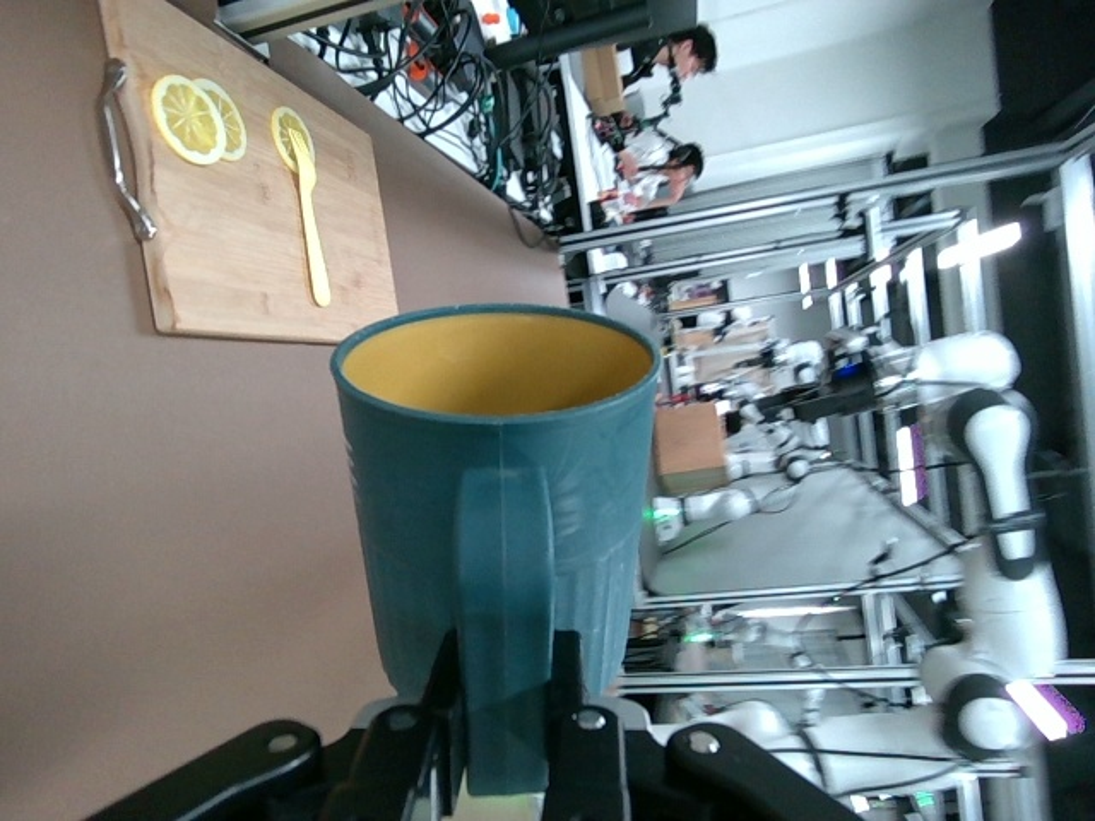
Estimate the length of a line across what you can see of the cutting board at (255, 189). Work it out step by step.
Actual span: about 24.1 cm
Edges: (230, 44), (281, 338)
Span in the image = sqrt((281 - 230)^2 + (338 - 44)^2) = 298 px
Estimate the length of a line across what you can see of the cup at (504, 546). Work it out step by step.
Actual span: about 6.9 cm
Edges: (367, 569), (639, 524)
Span in the image = sqrt((639 - 367)^2 + (569 - 524)^2) = 276 px
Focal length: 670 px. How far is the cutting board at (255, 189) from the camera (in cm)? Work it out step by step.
Distance = focal length * actual span / span in the image = 670 * 24.1 / 298 = 54.2 cm
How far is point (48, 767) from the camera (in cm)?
34.6
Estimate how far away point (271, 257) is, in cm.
54.7
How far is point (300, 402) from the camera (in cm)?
58.9
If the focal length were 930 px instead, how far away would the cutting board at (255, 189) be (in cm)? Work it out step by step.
Distance = focal length * actual span / span in the image = 930 * 24.1 / 298 = 75.2 cm
